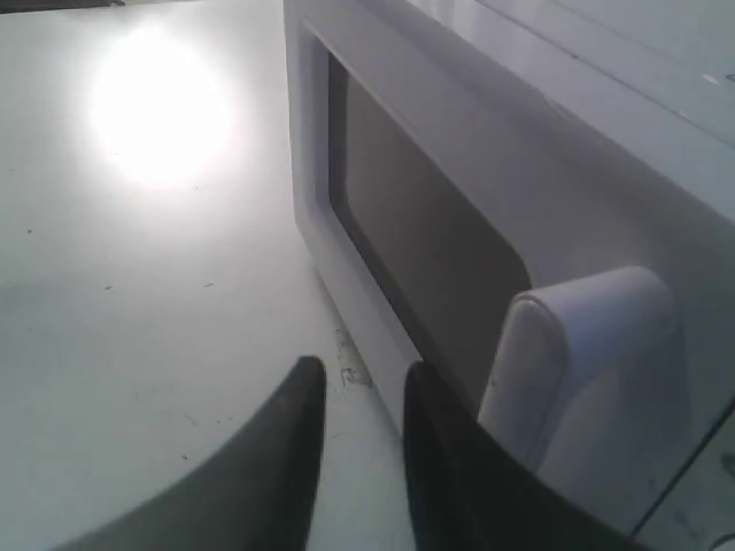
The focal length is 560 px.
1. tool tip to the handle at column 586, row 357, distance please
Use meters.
0.049 m
